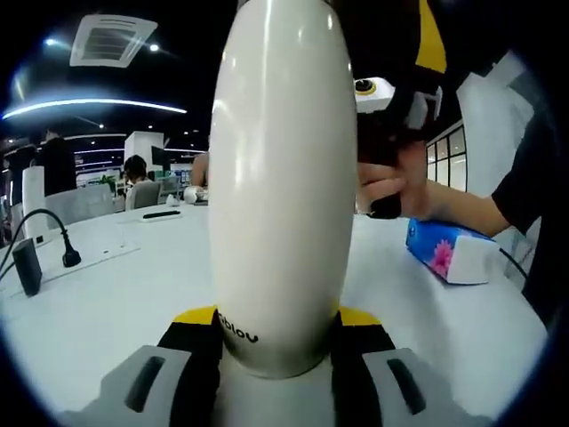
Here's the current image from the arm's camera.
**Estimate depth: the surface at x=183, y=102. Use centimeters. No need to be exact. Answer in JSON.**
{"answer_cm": 310}

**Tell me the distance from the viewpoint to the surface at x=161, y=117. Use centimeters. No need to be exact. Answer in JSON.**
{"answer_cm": 348}

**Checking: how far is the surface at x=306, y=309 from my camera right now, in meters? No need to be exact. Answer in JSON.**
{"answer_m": 0.06}

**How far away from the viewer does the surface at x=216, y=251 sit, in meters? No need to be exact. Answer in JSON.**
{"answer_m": 0.07}

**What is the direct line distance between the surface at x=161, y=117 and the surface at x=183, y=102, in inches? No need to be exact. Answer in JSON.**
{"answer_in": 39}

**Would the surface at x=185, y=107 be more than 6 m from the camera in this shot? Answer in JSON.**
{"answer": false}

